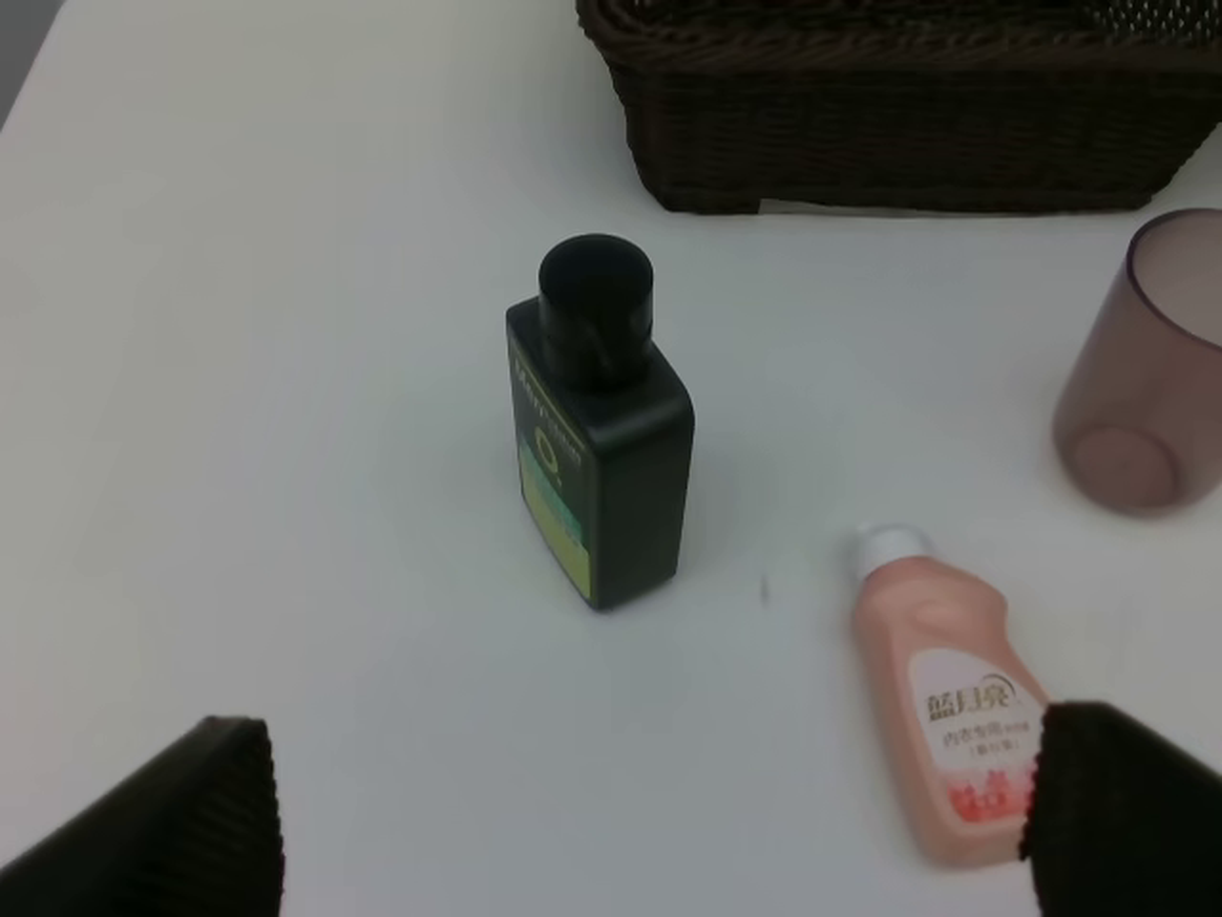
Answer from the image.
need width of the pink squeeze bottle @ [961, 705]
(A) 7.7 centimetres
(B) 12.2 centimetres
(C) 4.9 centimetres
(C)
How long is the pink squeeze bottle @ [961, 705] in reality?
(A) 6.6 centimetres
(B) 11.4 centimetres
(B)
